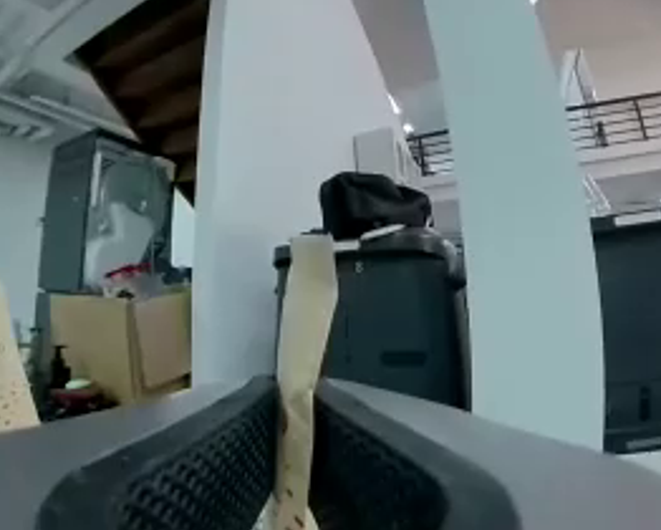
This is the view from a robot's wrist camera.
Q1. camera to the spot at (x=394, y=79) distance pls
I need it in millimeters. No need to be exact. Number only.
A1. 5669

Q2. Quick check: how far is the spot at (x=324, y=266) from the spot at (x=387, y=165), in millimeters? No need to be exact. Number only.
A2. 2269

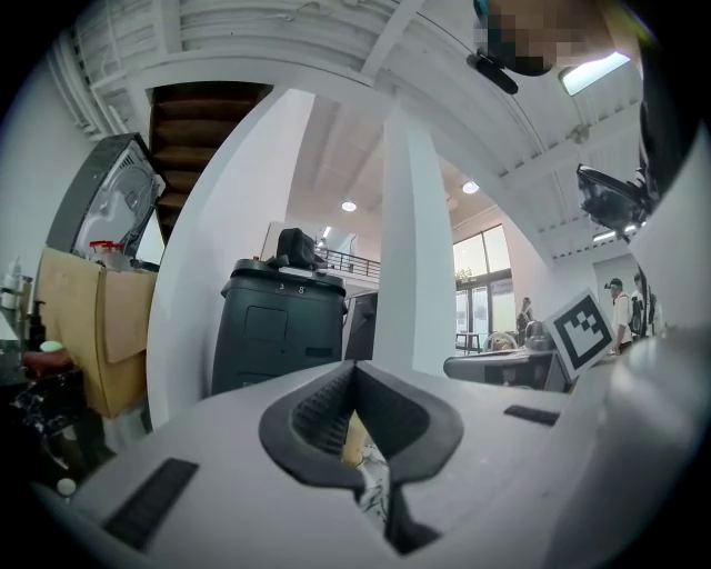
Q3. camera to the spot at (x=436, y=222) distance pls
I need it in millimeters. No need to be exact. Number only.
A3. 589

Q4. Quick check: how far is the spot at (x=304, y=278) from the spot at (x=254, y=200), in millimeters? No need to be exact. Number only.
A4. 887

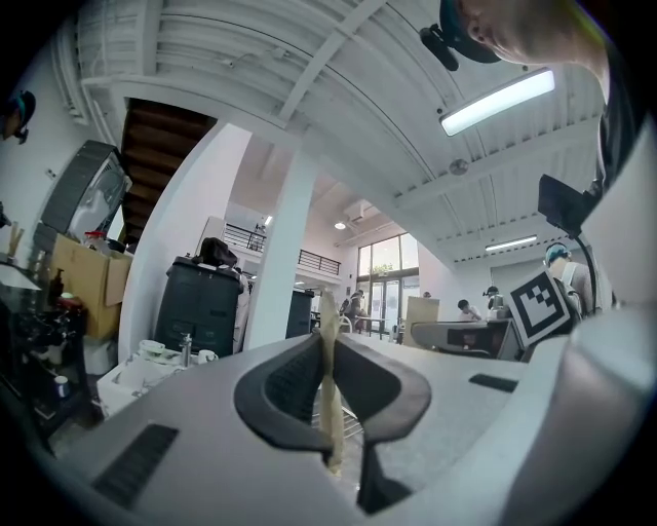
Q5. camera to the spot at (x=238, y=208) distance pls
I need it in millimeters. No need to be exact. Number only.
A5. 5343

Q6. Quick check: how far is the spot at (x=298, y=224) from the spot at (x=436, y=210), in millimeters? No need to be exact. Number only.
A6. 2464

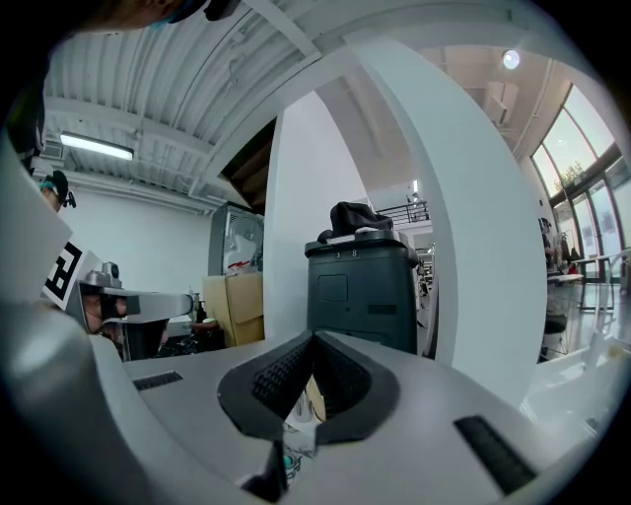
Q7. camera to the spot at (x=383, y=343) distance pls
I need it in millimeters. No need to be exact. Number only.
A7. 532

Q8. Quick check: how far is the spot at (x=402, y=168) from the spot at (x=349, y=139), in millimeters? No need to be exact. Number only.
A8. 2265

